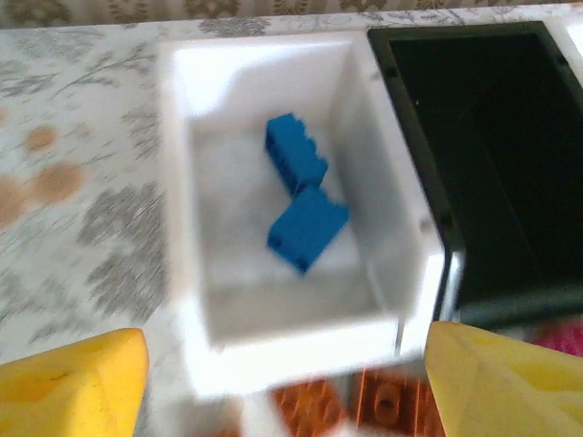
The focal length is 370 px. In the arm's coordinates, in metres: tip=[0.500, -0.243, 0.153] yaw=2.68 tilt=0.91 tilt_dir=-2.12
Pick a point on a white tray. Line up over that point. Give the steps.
White tray: at (260, 326)
Where the gripper would land: (263, 364)
Offset right in the picture ~ 0.000 m
Offset up in the picture ~ 0.023 m
Picture right, in the arm's axes = (cos(yaw), sin(yaw)) = (cos(2.68), sin(2.68)) = (-0.895, 0.445)
Picture up, in the arm's axes = (-sin(yaw), cos(yaw)) = (-0.445, -0.895)
Move = offset right * picture right + offset up * picture up = 0.000 * (-0.895, 0.445) + 0.023 * (-0.445, -0.895) = (-0.010, -0.021) m
New position = tip + move = (0.500, -0.243) + (-0.010, -0.021) = (0.490, -0.264) m
Length of the move = sqrt((-0.010)**2 + (-0.021)**2) = 0.023 m
Lined up before moving (within 0.02 m)? 0.023 >= 0.02, so no
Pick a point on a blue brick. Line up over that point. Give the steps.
Blue brick: at (298, 236)
Where the gripper would land: (263, 364)
Offset right in the picture ~ 0.019 m
Offset up in the picture ~ 0.067 m
Picture right, in the arm's axes = (cos(yaw), sin(yaw)) = (cos(2.68), sin(2.68)) = (-0.895, 0.445)
Picture up, in the arm's axes = (-sin(yaw), cos(yaw)) = (-0.445, -0.895)
Move = offset right * picture right + offset up * picture up = 0.019 * (-0.895, 0.445) + 0.067 * (-0.445, -0.895) = (-0.047, -0.052) m
New position = tip + move = (0.500, -0.243) + (-0.047, -0.052) = (0.453, -0.295) m
Length of the move = sqrt((-0.047)**2 + (-0.052)**2) = 0.070 m
Lined up before moving (within 0.02 m)? 0.070 >= 0.02, so no
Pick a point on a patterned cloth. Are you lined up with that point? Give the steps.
Patterned cloth: at (72, 273)
Where the gripper would land: (263, 364)
Offset right in the picture ~ -0.116 m
Offset up in the picture ~ 0.053 m
Picture right, in the arm's axes = (cos(yaw), sin(yaw)) = (cos(2.68), sin(2.68)) = (-0.895, 0.445)
Picture up, in the arm's axes = (-sin(yaw), cos(yaw)) = (-0.445, -0.895)
Move = offset right * picture right + offset up * picture up = -0.116 * (-0.895, 0.445) + 0.053 * (-0.445, -0.895) = (0.080, -0.099) m
New position = tip + move = (0.500, -0.243) + (0.080, -0.099) = (0.580, -0.342) m
Length of the move = sqrt(0.080**2 + (-0.099)**2) = 0.127 m
Lined up (within 0.02 m)? 0.127 >= 0.02, so no
